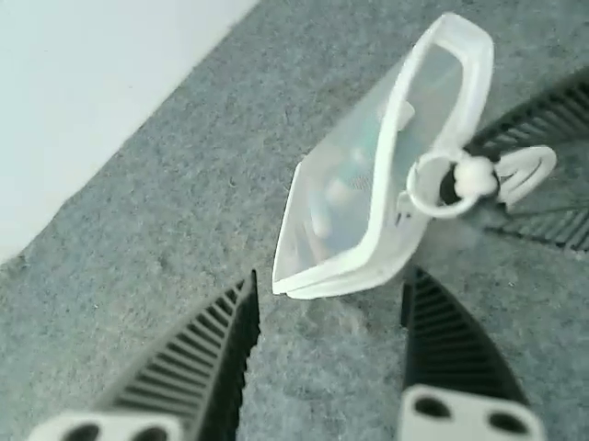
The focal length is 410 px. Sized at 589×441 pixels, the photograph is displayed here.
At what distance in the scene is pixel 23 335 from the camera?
18.10 inches

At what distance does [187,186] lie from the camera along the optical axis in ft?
1.510

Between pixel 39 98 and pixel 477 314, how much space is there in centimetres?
46.1

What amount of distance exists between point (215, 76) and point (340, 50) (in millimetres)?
158

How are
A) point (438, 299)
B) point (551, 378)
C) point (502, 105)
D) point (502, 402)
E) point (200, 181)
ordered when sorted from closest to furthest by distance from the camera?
point (502, 402)
point (438, 299)
point (551, 378)
point (502, 105)
point (200, 181)

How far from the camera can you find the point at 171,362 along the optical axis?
0.091 m

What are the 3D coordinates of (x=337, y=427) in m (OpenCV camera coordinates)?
(0.032, 0.149, 0.304)

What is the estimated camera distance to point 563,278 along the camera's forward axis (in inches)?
11.36

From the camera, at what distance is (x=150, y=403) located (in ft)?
0.264

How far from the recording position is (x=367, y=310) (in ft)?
1.073

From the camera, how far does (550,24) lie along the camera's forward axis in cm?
36.7

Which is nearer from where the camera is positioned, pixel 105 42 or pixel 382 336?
pixel 382 336

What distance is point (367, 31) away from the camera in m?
0.450

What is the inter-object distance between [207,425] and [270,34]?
50.4 centimetres

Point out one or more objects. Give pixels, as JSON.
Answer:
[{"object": "translucent pouch", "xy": [359, 184]}]

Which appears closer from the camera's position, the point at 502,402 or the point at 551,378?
the point at 502,402

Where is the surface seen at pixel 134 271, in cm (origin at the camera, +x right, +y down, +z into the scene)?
(-16.6, 5.1, 43.5)

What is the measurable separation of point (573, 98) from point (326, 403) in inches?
10.33
